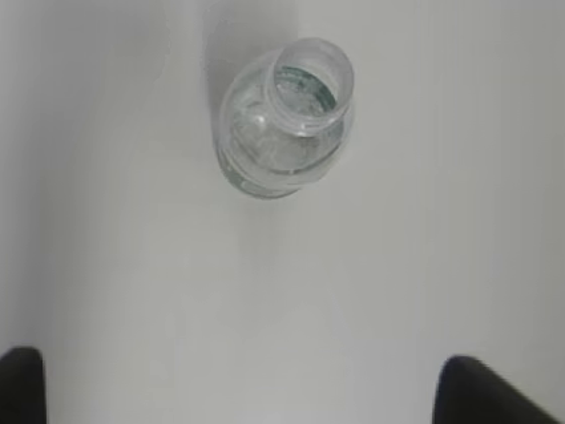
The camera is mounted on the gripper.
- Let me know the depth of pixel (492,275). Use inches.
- 16.0 in.
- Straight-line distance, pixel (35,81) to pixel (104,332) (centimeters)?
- 15.7 cm.
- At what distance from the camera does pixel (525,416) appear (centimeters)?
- 9.9 cm.
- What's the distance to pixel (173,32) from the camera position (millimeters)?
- 400 mm.
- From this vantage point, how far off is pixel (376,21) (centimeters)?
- 41.4 cm.
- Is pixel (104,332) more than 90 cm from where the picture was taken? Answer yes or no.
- No.
